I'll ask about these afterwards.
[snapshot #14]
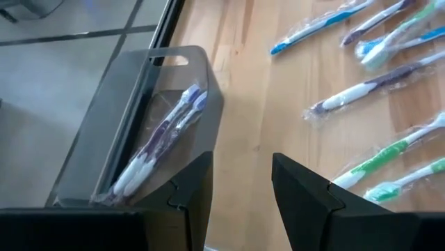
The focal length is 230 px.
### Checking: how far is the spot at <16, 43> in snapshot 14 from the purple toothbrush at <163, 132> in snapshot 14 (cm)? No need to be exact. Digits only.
353

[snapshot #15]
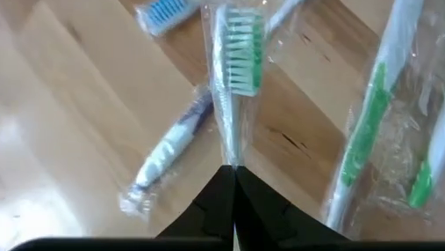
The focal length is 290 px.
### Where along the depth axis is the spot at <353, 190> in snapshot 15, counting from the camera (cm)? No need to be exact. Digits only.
15

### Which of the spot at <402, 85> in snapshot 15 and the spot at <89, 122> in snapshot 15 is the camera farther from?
spot at <89, 122> in snapshot 15

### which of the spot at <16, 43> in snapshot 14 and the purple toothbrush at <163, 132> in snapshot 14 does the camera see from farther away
spot at <16, 43> in snapshot 14

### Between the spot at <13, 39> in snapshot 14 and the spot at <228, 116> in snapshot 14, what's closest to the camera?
spot at <228, 116> in snapshot 14

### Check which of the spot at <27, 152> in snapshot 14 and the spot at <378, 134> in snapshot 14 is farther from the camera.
spot at <27, 152> in snapshot 14

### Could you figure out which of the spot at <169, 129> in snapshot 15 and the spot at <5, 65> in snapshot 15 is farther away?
spot at <5, 65> in snapshot 15

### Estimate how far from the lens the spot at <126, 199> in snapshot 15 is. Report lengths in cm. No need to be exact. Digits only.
19

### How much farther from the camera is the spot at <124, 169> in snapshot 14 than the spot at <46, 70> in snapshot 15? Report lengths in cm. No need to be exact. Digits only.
7

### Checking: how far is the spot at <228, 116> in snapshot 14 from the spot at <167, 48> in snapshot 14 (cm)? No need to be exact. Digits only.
11

